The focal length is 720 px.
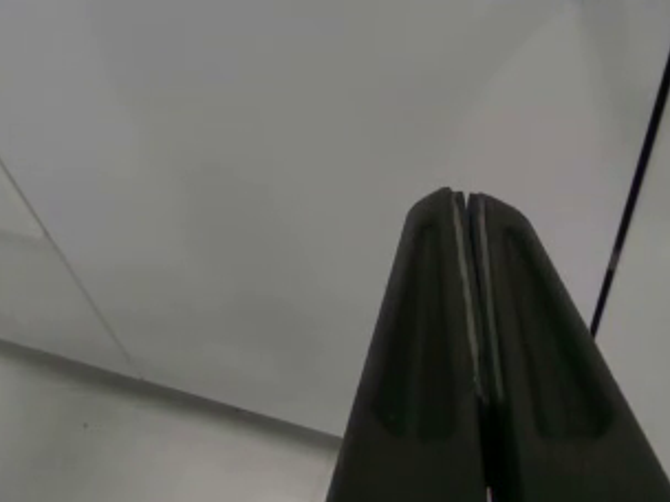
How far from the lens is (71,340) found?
0.72m

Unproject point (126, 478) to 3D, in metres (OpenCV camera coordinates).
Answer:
(-0.212, 0.236, 0.782)

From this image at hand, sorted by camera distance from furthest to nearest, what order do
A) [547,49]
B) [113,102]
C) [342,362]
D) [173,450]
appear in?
[173,450], [342,362], [113,102], [547,49]

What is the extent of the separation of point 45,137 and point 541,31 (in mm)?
305

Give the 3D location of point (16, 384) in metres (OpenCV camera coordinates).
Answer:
(-0.357, 0.151, 0.867)

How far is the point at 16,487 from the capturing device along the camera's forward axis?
0.79m

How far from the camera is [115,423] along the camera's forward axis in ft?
2.69

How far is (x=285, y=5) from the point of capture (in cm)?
30.6

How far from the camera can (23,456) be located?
2.664 feet

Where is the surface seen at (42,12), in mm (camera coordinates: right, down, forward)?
(-138, -114, 360)

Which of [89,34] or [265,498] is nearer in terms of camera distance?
[89,34]

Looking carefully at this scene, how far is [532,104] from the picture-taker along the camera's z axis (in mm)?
304

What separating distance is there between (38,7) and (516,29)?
0.750ft

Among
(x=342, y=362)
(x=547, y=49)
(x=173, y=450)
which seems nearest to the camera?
(x=547, y=49)

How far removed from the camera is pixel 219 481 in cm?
76.6

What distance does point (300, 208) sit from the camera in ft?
1.38

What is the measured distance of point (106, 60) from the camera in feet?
1.23

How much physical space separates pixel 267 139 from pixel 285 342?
22.7 centimetres

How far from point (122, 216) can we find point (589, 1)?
0.34 m

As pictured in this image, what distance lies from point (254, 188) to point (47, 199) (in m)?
0.17

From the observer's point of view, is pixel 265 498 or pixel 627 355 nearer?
pixel 627 355

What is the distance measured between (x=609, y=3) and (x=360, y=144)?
0.467 feet
